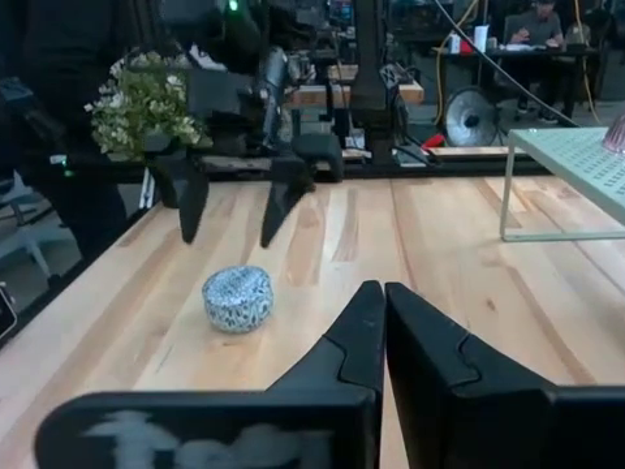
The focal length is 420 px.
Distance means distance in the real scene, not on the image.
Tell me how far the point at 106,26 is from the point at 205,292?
1.818ft

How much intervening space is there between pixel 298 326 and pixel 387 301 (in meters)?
0.317

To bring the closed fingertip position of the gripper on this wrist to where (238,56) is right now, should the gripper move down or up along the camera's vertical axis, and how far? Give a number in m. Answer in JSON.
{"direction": "up", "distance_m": 0.177}

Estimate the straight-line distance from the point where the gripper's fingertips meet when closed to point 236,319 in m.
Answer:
0.292

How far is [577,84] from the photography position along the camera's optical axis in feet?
13.379

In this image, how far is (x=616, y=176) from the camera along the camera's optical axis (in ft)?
1.065

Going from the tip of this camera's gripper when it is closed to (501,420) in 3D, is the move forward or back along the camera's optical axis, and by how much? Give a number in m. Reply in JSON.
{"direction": "back", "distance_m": 0.062}

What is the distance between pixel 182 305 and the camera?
44.2 centimetres

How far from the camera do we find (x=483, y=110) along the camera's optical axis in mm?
3454

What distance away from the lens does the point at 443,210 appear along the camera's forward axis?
0.610m

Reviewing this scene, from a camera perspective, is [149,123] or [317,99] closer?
[149,123]

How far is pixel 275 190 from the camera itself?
37.2 centimetres

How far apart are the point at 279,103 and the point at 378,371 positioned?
0.379m

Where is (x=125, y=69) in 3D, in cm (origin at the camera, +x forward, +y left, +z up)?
(58.0, 24.6, 21.8)

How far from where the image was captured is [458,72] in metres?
3.715

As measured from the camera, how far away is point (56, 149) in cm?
80.3

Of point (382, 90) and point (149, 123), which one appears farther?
point (382, 90)

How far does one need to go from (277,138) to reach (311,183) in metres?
0.055

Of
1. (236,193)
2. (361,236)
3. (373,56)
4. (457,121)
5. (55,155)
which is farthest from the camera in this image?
(457,121)

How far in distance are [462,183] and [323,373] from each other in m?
0.699

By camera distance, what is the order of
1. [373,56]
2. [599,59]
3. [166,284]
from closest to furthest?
[166,284], [373,56], [599,59]

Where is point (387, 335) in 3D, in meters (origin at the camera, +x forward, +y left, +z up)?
(0.090, -0.016, -0.022)

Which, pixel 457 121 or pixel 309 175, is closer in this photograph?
pixel 309 175

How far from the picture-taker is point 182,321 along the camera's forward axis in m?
0.420

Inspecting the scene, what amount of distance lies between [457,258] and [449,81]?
370.3 cm

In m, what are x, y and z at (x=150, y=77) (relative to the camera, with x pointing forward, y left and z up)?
(0.575, 0.212, 0.207)

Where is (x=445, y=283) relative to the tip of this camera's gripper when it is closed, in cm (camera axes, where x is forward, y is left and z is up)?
(33.7, -12.3, -3.4)
